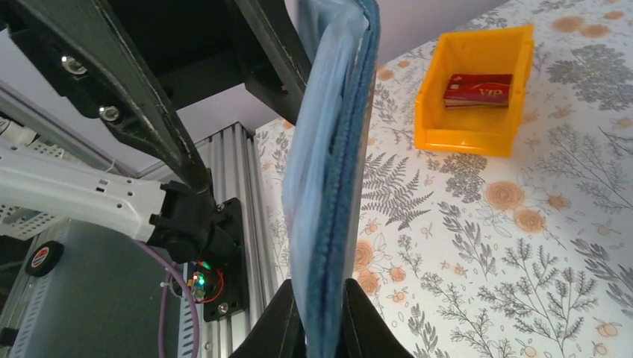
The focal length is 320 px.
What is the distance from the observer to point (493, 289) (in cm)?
34.0

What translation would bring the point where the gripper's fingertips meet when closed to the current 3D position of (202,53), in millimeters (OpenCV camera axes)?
(-53, -91, 46)

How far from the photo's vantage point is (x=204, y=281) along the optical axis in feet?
1.538

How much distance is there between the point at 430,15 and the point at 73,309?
857 mm

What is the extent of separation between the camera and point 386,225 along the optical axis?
431 mm

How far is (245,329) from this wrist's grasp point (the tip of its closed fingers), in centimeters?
38.1

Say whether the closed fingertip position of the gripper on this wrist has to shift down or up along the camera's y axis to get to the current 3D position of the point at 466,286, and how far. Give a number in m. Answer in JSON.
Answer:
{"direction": "down", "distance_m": 0.081}

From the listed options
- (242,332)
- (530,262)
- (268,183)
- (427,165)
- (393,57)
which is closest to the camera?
(530,262)

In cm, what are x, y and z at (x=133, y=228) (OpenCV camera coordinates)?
(-21.2, 5.4, 36.6)

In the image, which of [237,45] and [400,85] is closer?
[237,45]

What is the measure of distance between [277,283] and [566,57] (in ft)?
1.743

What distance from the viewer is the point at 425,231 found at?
1.328ft

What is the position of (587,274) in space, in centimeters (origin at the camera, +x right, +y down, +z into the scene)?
(26.8, 9.2, 31.5)

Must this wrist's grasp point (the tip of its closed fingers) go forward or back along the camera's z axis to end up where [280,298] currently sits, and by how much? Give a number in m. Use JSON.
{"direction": "back", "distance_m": 0.018}

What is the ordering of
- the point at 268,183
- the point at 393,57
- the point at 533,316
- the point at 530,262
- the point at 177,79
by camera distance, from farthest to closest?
1. the point at 393,57
2. the point at 268,183
3. the point at 530,262
4. the point at 533,316
5. the point at 177,79

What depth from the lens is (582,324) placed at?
296 mm

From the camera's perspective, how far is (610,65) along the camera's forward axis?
42.9cm

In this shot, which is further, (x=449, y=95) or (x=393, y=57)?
(x=393, y=57)

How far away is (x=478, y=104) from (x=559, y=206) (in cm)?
18.2

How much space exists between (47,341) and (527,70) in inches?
34.08

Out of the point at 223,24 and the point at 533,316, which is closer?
the point at 223,24

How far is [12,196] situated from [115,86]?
340mm

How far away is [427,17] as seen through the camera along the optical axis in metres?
0.607

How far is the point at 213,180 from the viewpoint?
24.64 inches

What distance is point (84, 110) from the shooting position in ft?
0.424

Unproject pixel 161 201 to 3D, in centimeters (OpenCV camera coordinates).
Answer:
(-18.8, 2.4, 38.3)

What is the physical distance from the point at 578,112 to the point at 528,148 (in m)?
0.079
